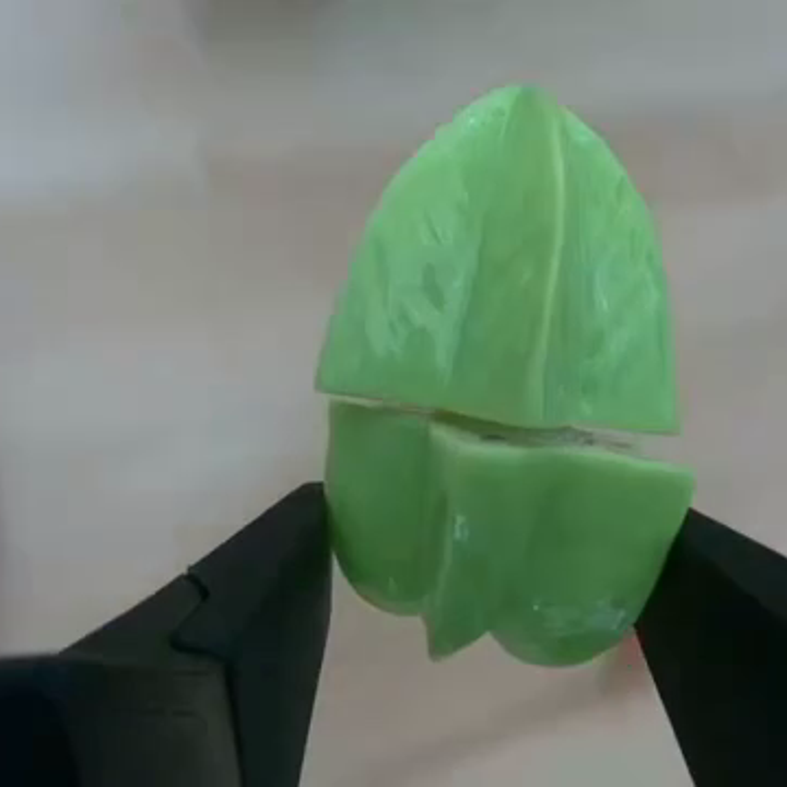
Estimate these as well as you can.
The actual length of the light green leafy toy is close to 7.4 centimetres.
To grasp the light green leafy toy, the gripper must open about 4.5 centimetres.
As far as I can tell, the light green leafy toy is 8.6 centimetres from the camera.
